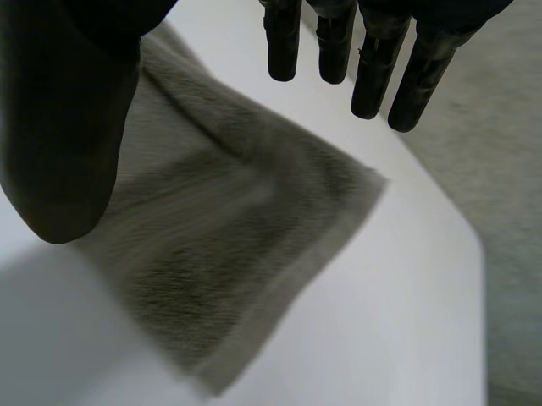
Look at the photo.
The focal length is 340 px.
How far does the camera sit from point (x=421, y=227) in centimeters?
50.7cm

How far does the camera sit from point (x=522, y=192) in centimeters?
57.5cm

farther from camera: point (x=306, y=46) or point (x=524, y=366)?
point (x=524, y=366)

